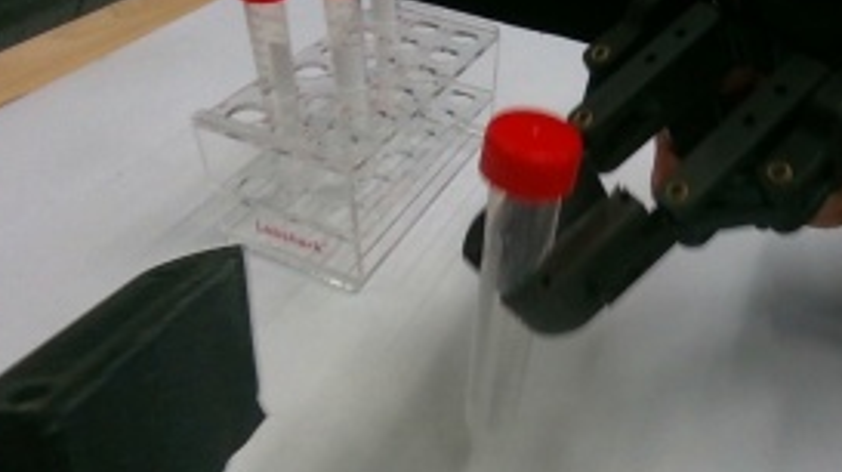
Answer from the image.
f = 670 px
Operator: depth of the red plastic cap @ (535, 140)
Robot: 14.1 cm
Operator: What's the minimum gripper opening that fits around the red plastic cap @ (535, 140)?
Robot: 2.1 cm
